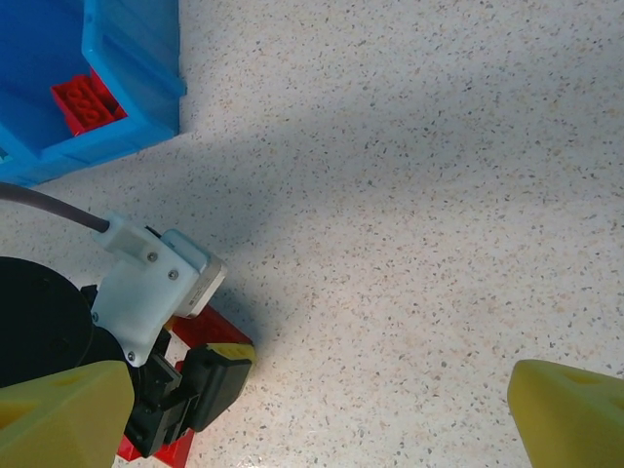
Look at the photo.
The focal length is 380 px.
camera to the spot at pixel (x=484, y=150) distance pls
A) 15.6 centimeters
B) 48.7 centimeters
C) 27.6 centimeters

C

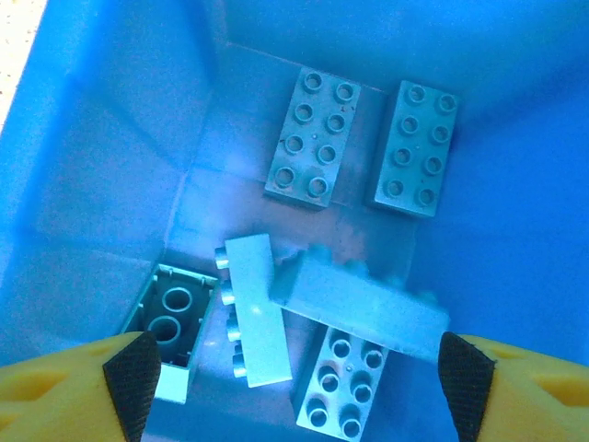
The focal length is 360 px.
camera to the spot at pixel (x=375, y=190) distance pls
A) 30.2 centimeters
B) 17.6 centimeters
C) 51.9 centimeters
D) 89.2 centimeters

B

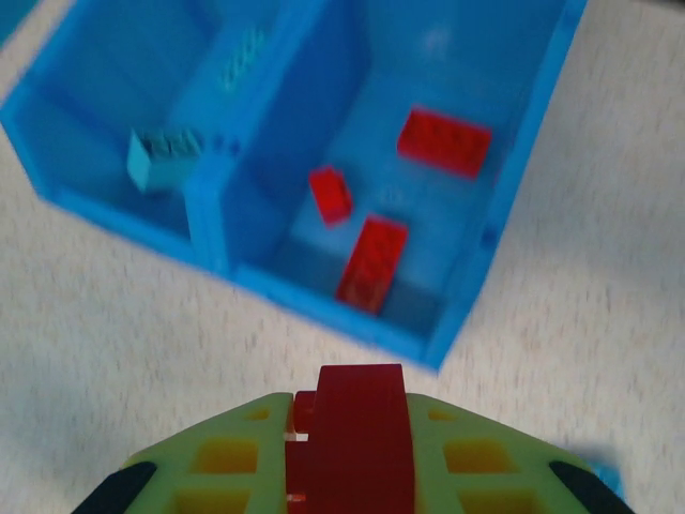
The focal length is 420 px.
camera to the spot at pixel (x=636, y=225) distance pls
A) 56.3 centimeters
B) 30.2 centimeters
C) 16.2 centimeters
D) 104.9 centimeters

B

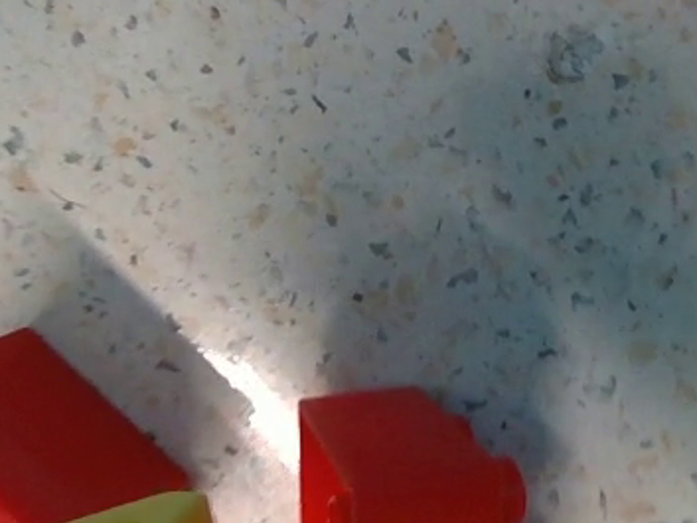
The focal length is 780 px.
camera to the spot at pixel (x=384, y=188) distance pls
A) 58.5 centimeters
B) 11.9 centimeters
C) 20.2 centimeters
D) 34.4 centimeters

B

